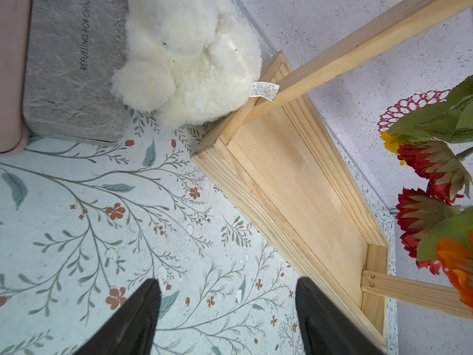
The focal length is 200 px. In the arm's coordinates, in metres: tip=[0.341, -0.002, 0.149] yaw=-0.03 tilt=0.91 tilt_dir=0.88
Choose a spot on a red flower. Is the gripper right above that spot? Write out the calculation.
Red flower: at (115, 211)
Where the gripper would land: (146, 251)
Offset right in the picture ~ -0.032 m
Offset up in the picture ~ 0.039 m
Picture right, in the arm's axes = (cos(yaw), sin(yaw)) = (cos(-0.03), sin(-0.03)) = (1.000, -0.030)
Picture up, in the arm's axes = (-sin(yaw), cos(yaw)) = (0.030, 1.000)
Move = offset right * picture right + offset up * picture up = -0.032 * (1.000, -0.030) + 0.039 * (0.030, 1.000) = (-0.031, 0.040) m
Target = tip + move = (0.341, -0.002) + (-0.031, 0.040) = (0.310, 0.038) m
Length of the move = sqrt((-0.031)**2 + 0.040**2) = 0.051 m
Lined up (within 0.02 m)? 0.051 >= 0.02, so no
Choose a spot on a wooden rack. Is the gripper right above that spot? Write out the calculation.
Wooden rack: at (267, 154)
Where the gripper would land: (146, 251)
Offset right in the picture ~ 0.184 m
Offset up in the picture ~ 0.133 m
Picture right, in the arm's axes = (cos(yaw), sin(yaw)) = (cos(-0.03), sin(-0.03)) = (1.000, -0.030)
Picture up, in the arm's axes = (-sin(yaw), cos(yaw)) = (0.030, 1.000)
Move = offset right * picture right + offset up * picture up = 0.184 * (1.000, -0.030) + 0.133 * (0.030, 1.000) = (0.188, 0.127) m
Target = tip + move = (0.341, -0.002) + (0.188, 0.127) = (0.529, 0.125) m
Length of the move = sqrt(0.188**2 + 0.127**2) = 0.227 m
Lined up (within 0.02 m)? 0.227 >= 0.02, so no
